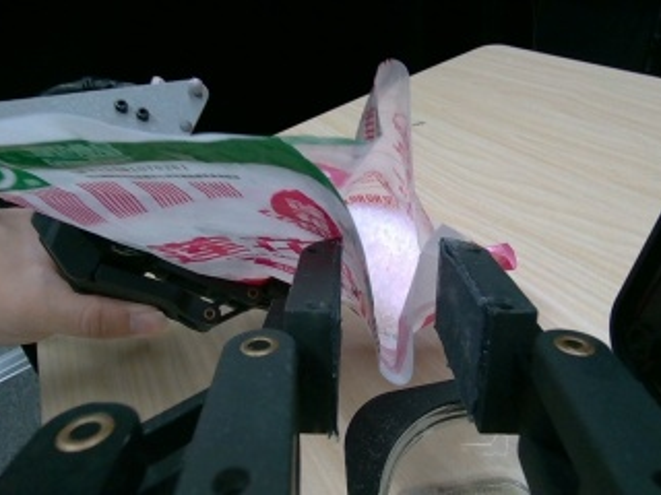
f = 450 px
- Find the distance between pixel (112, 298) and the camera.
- Maybe 204 millimeters.
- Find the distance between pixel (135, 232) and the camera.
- Maybe 143 millimeters.
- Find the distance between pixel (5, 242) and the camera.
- Maybe 206 millimeters.
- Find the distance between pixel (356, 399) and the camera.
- Maybe 238 millimeters.
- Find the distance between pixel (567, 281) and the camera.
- Maybe 267 millimeters.
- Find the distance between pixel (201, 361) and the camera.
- Maybe 280 millimeters.
